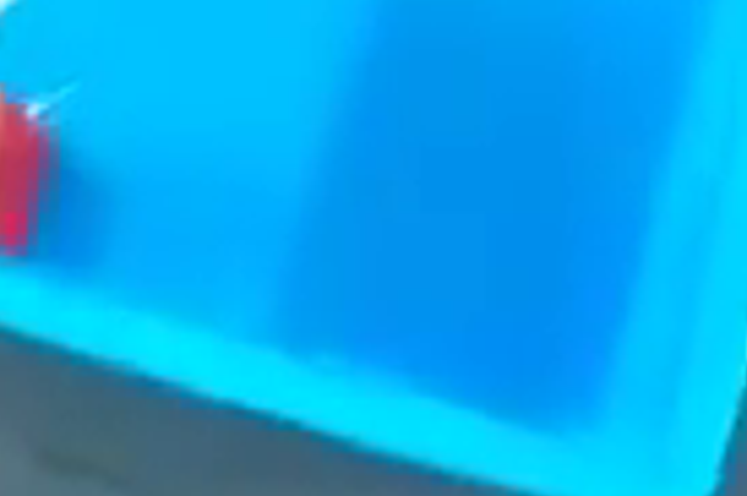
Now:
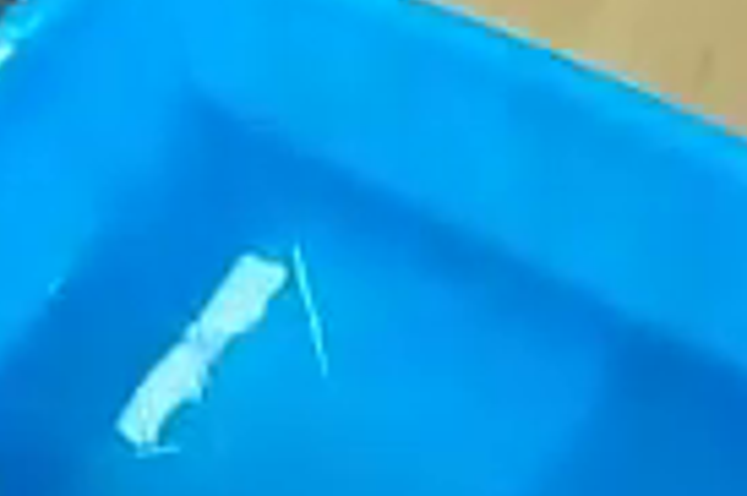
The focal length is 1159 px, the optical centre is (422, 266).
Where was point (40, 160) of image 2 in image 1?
out of view
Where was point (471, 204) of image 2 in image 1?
out of view
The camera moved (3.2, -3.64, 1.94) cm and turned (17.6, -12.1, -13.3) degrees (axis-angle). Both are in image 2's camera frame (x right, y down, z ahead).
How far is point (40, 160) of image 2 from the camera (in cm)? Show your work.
Match in image 1: out of view, so can't triangulate
Estimated depth: about 26.3 cm
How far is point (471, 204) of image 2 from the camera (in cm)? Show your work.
Match in image 1: out of view, so can't triangulate
Estimated depth: about 26.2 cm
